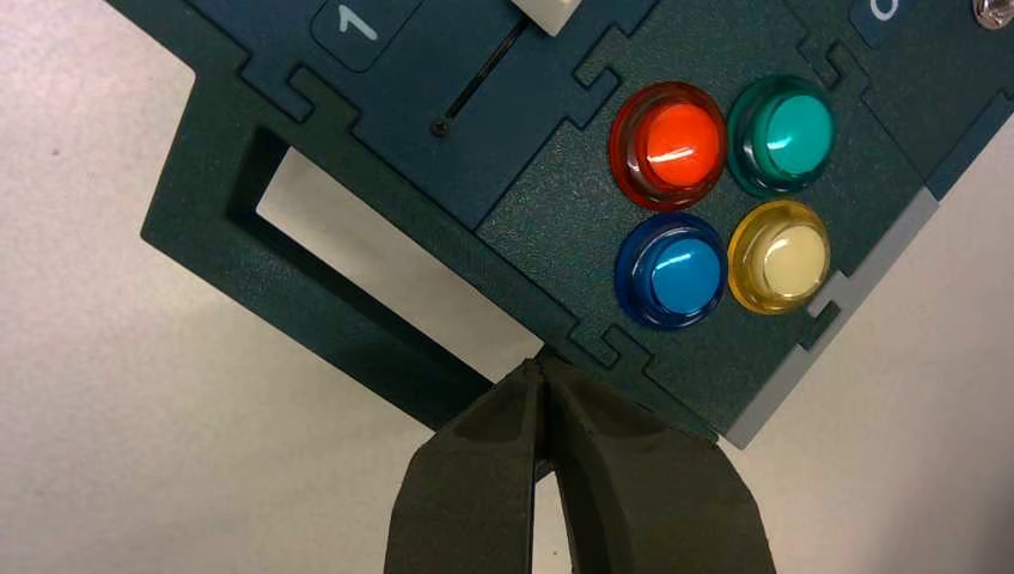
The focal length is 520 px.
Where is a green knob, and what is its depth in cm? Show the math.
Pixel: (780, 118)
Edge pixels: (781, 77), (781, 195)
Span in the image = 195 − 77 = 118 px
Actual span ≈ 3.1 cm
Distance from the camera = focal length × actual span / span in the image = 520 × 3.1 / 118 = 13.7 cm
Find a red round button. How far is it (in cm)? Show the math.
Pixel: (666, 140)
Edge pixels: (667, 83), (667, 209)
Span in the image = 209 − 83 = 126 px
Actual span ≈ 3.2 cm
Distance from the camera = focal length × actual span / span in the image = 520 × 3.2 / 126 = 13.2 cm
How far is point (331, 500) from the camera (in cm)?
22.9
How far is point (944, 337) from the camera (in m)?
0.283
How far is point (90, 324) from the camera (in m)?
0.194
